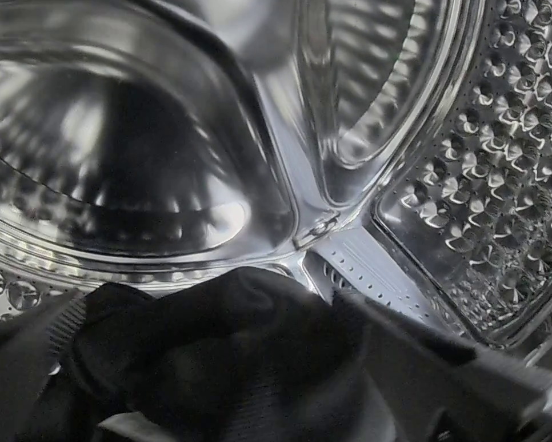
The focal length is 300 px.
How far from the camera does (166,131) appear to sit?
17.0cm

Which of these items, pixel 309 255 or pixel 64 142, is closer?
pixel 64 142

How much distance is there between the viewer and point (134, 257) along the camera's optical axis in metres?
0.233

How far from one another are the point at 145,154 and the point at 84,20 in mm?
95

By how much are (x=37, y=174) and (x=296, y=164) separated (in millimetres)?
191

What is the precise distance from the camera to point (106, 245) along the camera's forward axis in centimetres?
21.7

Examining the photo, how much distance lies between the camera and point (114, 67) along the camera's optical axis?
12.5 centimetres

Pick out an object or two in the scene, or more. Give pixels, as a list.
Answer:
- dark garment [247, 402]

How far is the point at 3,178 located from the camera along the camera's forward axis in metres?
0.149

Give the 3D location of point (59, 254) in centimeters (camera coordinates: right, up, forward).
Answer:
(-16.7, -3.6, 19.8)

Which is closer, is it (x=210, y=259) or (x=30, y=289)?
(x=30, y=289)

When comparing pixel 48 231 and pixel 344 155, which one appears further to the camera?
pixel 344 155

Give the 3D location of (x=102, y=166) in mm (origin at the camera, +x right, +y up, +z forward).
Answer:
(-116, 33, 175)

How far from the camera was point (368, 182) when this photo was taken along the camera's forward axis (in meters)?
0.298

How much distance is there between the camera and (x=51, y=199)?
177 mm

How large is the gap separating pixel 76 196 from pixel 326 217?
221 millimetres

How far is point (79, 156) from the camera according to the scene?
163 mm

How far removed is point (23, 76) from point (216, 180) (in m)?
0.147
